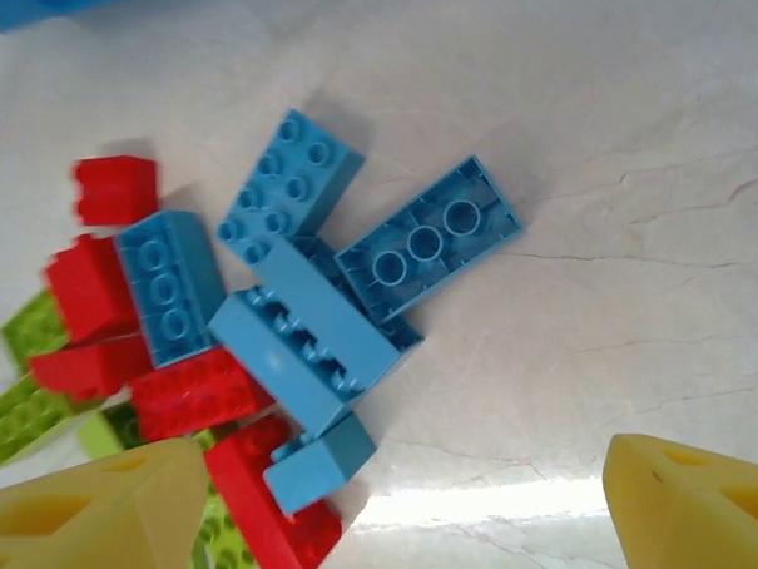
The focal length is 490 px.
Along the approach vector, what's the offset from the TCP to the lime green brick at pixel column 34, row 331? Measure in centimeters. approximately 15.0 cm
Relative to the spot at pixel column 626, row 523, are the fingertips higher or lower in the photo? higher
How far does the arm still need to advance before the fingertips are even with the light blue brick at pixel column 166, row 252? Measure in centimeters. approximately 12.8 cm
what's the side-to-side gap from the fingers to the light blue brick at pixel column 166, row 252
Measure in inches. 4.0 in to the left
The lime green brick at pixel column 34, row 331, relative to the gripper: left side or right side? left
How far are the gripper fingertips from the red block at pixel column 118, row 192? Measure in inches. approximately 7.8 in
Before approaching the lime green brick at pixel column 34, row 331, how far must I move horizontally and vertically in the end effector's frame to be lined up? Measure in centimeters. 19.3 cm to the left, 6.8 cm down
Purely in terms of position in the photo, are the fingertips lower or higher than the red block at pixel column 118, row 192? lower
